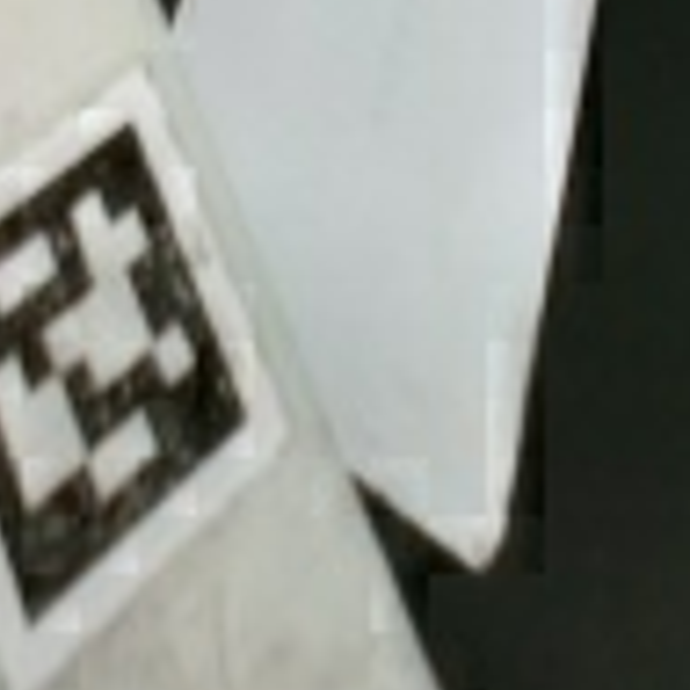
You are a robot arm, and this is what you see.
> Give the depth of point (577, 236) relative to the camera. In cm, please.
Around 14.6 cm
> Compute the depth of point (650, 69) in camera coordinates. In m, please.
Around 0.156 m
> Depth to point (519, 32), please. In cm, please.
Around 15.3 cm
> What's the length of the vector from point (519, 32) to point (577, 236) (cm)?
Around 1.9 cm
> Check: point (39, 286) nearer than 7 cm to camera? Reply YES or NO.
NO
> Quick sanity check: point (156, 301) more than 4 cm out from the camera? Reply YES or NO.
YES
